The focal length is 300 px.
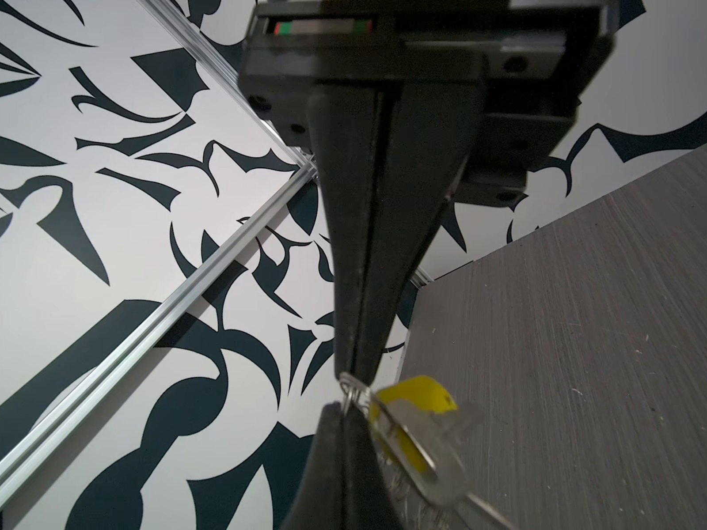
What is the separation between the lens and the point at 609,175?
1.845 feet

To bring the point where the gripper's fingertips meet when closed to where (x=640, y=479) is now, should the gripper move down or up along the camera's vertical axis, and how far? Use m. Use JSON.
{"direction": "down", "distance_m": 0.127}

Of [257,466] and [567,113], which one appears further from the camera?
[257,466]

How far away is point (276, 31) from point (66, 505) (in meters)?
0.474

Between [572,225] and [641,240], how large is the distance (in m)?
0.121

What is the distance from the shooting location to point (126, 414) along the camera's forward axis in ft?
1.203

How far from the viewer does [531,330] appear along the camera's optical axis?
459 mm

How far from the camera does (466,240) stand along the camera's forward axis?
744mm

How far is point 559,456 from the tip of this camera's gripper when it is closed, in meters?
0.353

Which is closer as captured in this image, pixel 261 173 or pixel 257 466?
pixel 257 466

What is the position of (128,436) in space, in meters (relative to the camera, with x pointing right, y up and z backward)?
(-0.280, -0.199, -0.361)

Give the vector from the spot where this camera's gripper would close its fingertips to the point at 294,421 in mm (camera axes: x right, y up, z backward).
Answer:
(-95, -195, -402)

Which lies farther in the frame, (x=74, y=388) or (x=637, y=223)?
(x=637, y=223)

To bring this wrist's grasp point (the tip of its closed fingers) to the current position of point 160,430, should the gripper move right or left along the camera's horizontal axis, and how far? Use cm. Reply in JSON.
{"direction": "left", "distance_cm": 24.9}

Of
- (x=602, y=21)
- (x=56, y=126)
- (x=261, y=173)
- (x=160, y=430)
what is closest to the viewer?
(x=602, y=21)

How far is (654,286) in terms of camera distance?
36.9cm

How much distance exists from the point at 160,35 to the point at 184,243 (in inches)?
19.10

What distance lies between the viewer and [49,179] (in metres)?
0.397

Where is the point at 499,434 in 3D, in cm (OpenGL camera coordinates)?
(18.4, -20.0, -39.2)

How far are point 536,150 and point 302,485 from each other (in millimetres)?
113

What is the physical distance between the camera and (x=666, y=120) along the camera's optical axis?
19.35 inches

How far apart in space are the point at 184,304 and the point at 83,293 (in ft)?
0.404

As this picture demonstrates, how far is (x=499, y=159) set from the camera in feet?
0.357

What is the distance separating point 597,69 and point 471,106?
0.035 meters

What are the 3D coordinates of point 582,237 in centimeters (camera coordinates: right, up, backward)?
(37.2, 4.3, -50.0)

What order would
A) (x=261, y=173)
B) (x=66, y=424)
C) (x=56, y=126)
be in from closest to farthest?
1. (x=66, y=424)
2. (x=56, y=126)
3. (x=261, y=173)

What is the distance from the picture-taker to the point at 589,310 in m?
0.411
